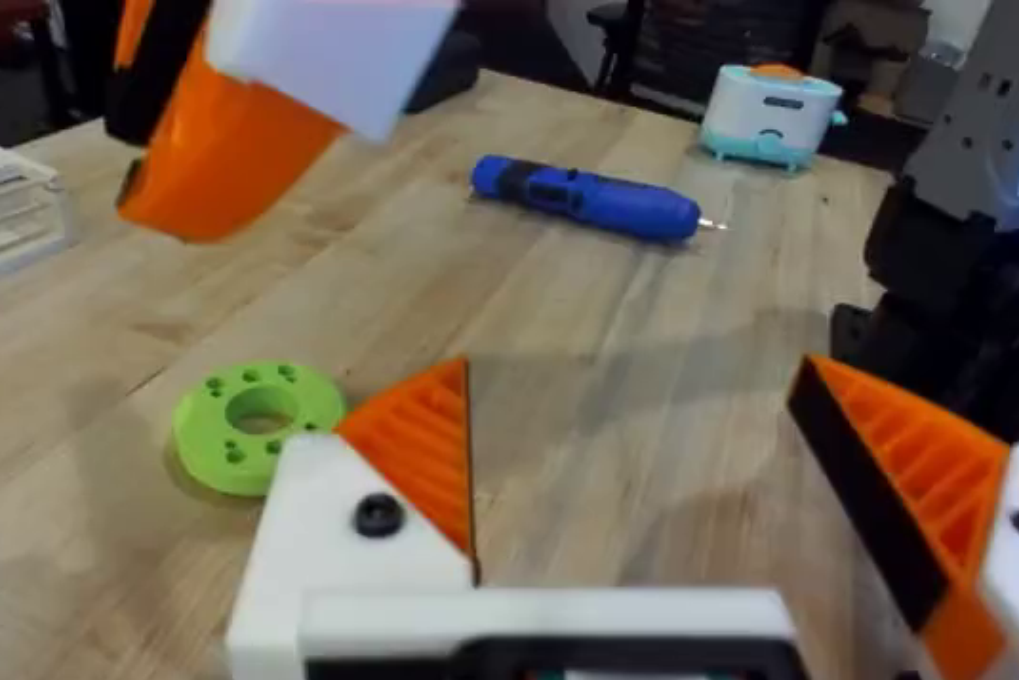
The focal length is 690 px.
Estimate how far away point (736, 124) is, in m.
0.772
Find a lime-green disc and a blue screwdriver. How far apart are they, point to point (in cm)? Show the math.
Lime-green disc: pixel (261, 400), depth ~ 38.4 cm
Blue screwdriver: pixel (639, 210), depth ~ 59.4 cm
Offset across the image ~ 29.9 cm
Depth offset = 59.4 - 38.4 = 21.0 cm
Distance = sqrt(offset across the image**2 + depth offset**2) = sqrt(29.9**2 + 21.0**2) = 36.5 cm
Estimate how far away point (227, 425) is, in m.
0.354
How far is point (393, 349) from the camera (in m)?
0.453
